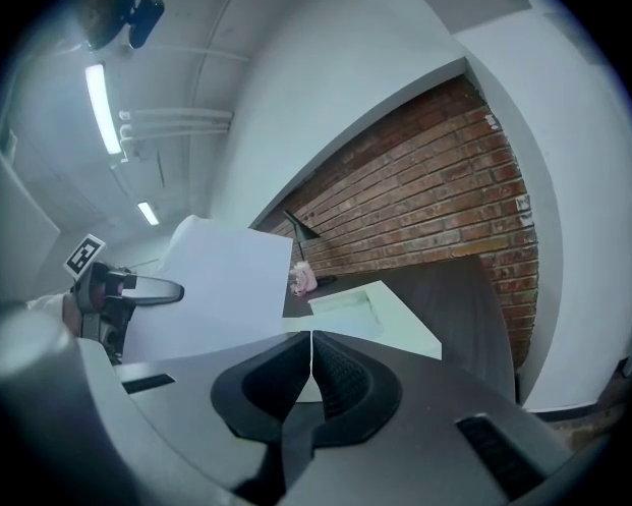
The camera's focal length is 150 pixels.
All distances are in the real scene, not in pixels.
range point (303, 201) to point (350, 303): 82.2 cm
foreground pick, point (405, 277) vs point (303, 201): point (405, 277)
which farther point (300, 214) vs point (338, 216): point (300, 214)
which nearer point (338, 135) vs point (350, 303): point (350, 303)
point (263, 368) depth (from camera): 6.3 cm
